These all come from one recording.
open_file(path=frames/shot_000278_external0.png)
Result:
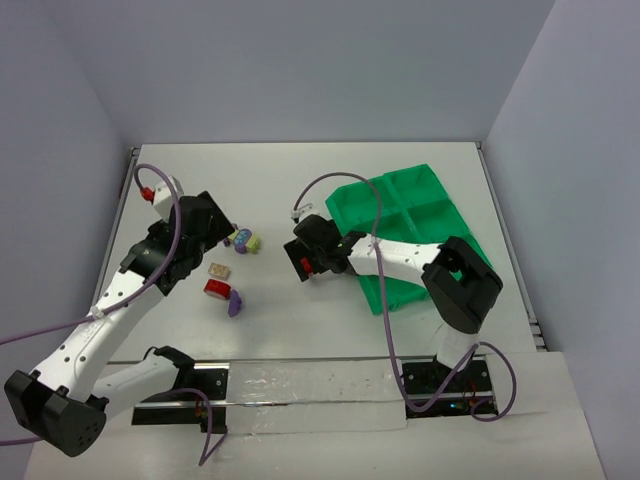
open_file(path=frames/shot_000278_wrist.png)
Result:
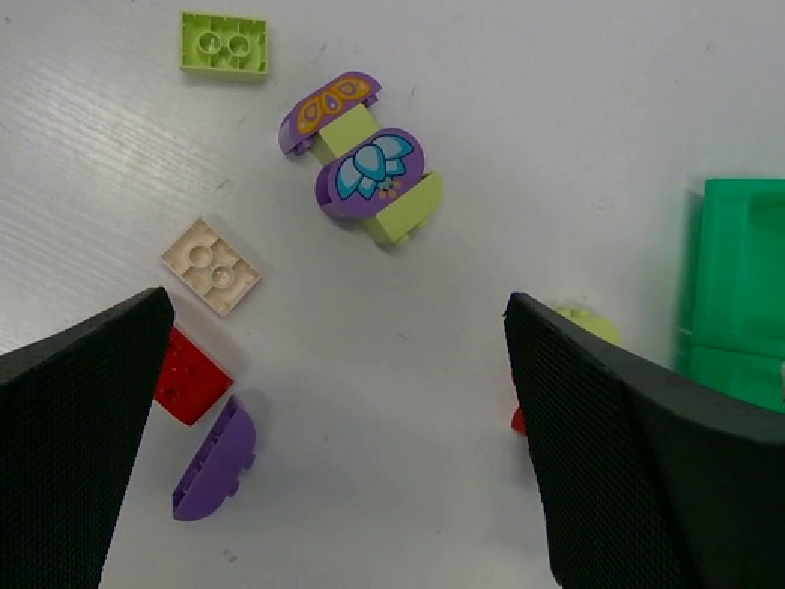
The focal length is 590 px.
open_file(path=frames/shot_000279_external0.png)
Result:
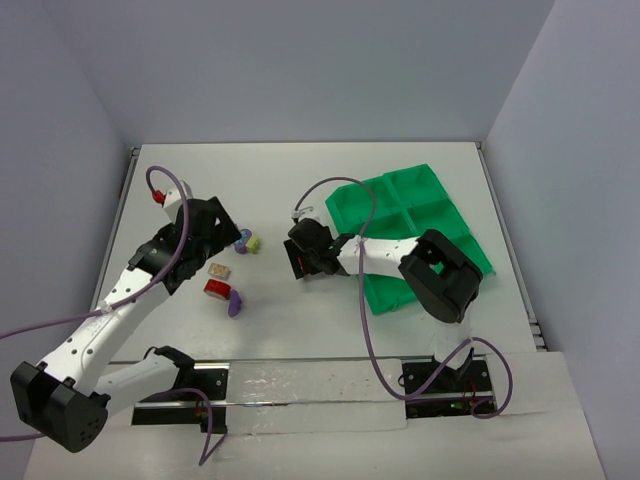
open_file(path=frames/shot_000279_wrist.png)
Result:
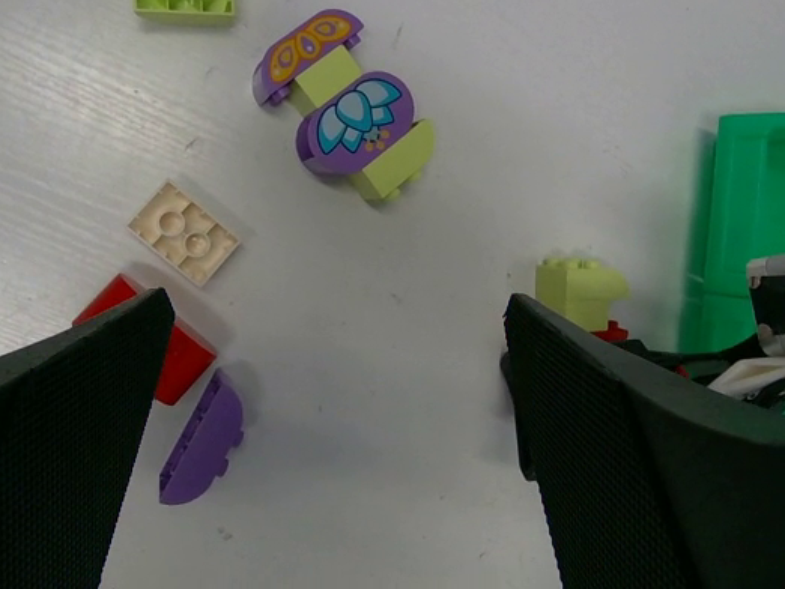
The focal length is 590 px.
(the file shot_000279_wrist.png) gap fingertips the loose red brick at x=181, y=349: 0.150m
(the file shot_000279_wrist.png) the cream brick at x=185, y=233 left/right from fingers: 0.081m to the left
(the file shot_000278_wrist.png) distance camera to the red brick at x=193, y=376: 0.293m
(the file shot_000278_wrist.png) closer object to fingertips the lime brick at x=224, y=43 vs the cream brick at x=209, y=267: the cream brick
